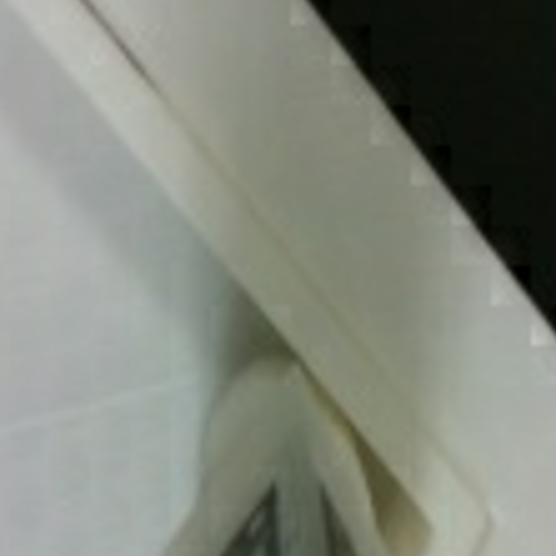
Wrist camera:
I'd like the distance from the camera to the spot at pixel 147,408. (Unit: centimeters)
Answer:
It's about 15.6 cm away.
What depth does the camera see the spot at pixel 368,338 at? (Unit: centimeters)
Answer:
13.0 cm, roughly.
Quick one: depth of the spot at pixel 152,348? (Unit: centimeters)
Answer:
I'd say 15.5 cm.
Between the spot at pixel 167,77 and the spot at pixel 443,207, how far is it? (Unit: centimeters)
Answer:
Straight line: 4.5 cm.
camera to the spot at pixel 358,37 distance pls
(Unit: centimeters)
Answer:
15.2 cm from the camera.
